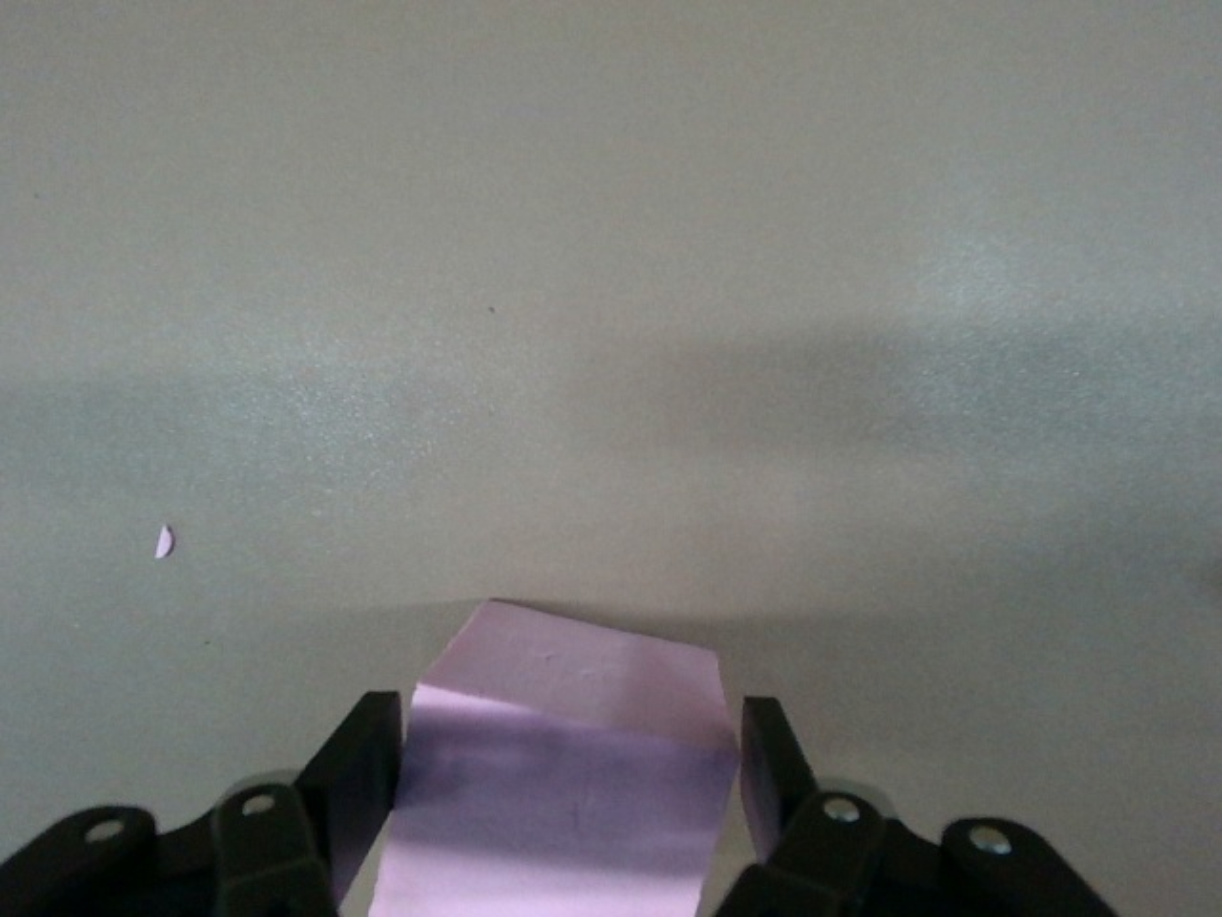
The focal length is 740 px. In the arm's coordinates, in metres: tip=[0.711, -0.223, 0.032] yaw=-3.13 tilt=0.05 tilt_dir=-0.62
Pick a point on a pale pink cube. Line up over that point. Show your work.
Pale pink cube: at (562, 786)
Spot straight below the gripper: (570, 746)
Offset right in the picture ≈ 0.000 m
Offset up in the picture ≈ 0.000 m
Picture right, in the arm's axes = (cos(yaw), sin(yaw)) = (cos(-3.13), sin(-3.13)) = (-1.000, -0.012)
Picture up, in the arm's axes = (-sin(yaw), cos(yaw)) = (0.012, -1.000)
Move = offset right * picture right + offset up * picture up = 0.000 * (-1.000, -0.012) + 0.000 * (0.012, -1.000) = (0.000, 0.000) m
New position = tip + move = (0.711, -0.223) + (0.000, 0.000) = (0.711, -0.223) m
Distance to move = sqrt(0.000^2 + 0.000^2) = 0.000 m
Lined up already (within 0.02 m)? 0.000 < 0.02, so yes
